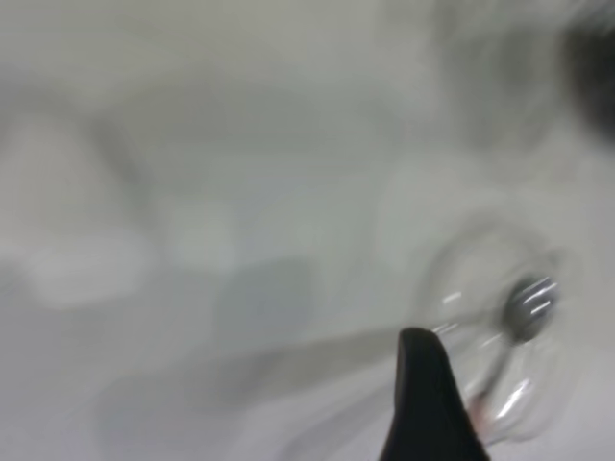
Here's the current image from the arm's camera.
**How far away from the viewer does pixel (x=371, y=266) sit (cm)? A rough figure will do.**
Roughly 20 centimeters from the viewpoint.

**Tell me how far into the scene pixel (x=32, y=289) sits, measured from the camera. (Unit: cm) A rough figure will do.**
It's about 14 centimeters away.

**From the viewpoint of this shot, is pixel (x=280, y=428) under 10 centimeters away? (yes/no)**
No.

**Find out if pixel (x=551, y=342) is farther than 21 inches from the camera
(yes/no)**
No.

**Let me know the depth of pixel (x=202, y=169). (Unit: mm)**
Around 158 millimeters.

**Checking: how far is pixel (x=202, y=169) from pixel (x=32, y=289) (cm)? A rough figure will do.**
Estimated: 5 centimeters.

